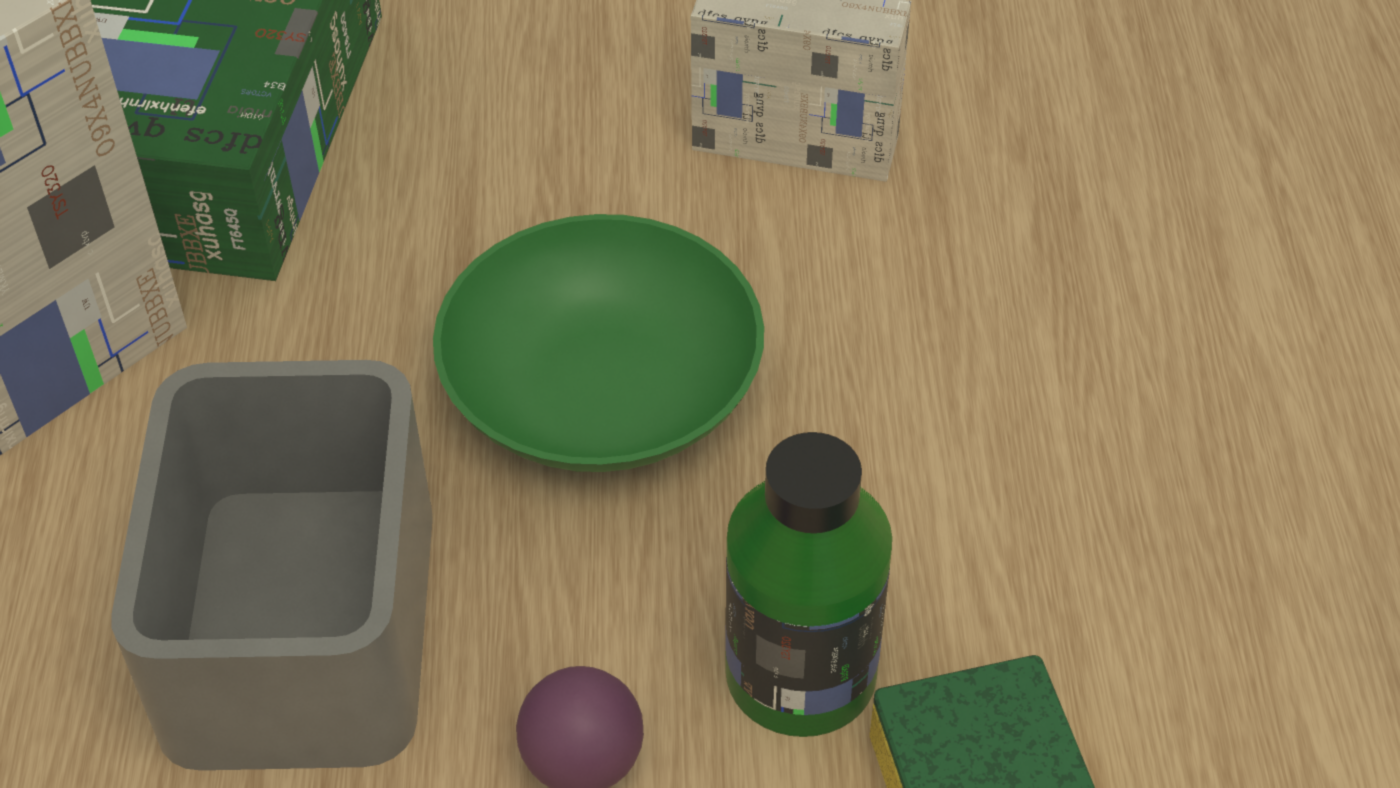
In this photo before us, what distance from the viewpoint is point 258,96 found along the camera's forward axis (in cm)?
83.1

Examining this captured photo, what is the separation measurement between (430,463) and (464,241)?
0.385 feet

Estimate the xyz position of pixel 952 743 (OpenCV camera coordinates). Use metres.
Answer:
(0.083, 0.115, 0.683)

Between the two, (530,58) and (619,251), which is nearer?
(619,251)

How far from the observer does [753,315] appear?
80.1 centimetres

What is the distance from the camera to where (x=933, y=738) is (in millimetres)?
684

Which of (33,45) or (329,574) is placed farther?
(329,574)

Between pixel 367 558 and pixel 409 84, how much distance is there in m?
0.261

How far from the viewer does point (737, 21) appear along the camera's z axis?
84.1 centimetres

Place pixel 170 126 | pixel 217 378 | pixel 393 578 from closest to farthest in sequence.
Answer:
1. pixel 393 578
2. pixel 217 378
3. pixel 170 126

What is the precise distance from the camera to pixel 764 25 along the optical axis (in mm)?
840

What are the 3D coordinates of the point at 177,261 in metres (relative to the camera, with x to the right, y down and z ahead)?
(-0.215, -0.055, 0.855)

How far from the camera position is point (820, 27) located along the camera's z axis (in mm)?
838

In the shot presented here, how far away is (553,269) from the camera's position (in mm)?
837

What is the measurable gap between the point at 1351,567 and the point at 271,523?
0.400m

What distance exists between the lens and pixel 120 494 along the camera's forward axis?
2.580 ft

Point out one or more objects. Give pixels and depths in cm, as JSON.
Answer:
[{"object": "bowl", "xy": [598, 341], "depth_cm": 82.9}, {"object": "bottle", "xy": [806, 589], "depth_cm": 65.4}]

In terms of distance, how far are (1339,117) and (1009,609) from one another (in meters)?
0.309
